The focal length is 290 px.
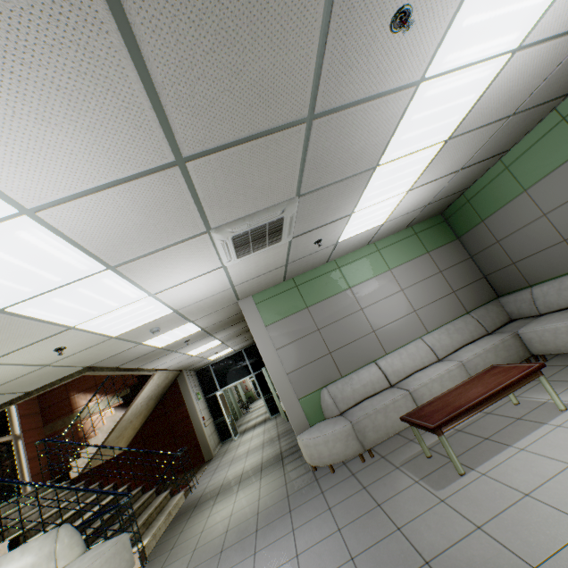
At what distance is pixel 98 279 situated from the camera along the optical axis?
9.25 ft

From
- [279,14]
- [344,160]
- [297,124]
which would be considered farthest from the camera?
[344,160]

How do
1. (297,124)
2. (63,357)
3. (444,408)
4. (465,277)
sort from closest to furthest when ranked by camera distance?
(297,124), (444,408), (63,357), (465,277)

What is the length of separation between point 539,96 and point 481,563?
4.78 meters

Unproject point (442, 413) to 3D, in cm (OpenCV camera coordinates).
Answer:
(182, 148, 327)

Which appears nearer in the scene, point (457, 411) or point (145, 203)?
point (145, 203)

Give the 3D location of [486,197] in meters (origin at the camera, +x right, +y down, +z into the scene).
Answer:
(3.87, -1.65, 5.46)

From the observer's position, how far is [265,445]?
325 inches

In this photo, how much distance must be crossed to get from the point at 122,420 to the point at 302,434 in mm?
6136

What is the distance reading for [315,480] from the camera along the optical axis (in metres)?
4.48

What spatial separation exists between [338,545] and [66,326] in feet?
12.6

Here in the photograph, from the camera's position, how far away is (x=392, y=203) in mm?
4551

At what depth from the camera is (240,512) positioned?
464 centimetres

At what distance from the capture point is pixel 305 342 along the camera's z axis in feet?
18.4

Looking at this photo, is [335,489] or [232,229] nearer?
[232,229]

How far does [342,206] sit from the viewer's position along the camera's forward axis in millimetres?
3824

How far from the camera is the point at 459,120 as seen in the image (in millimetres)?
3117

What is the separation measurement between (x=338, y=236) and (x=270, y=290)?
6.06 feet

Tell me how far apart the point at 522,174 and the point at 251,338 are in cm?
962

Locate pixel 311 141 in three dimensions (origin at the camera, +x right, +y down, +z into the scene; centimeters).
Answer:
(23, -118, 237)

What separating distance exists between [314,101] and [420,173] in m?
2.59

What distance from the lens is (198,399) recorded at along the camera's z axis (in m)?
11.4

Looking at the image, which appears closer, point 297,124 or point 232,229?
point 297,124
